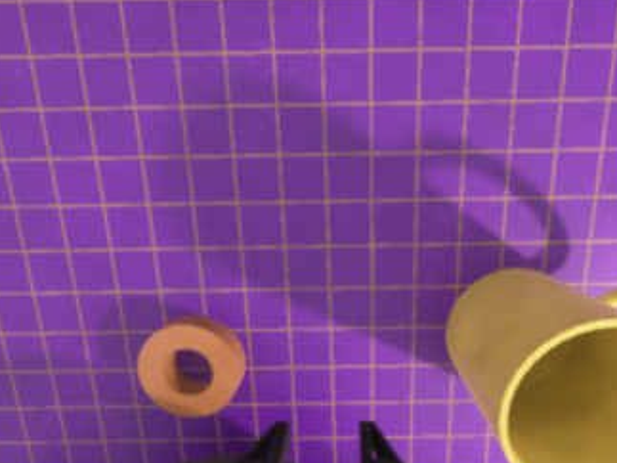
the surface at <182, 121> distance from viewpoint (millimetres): 271
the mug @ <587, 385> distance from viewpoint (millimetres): 224
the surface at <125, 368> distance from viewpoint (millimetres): 291
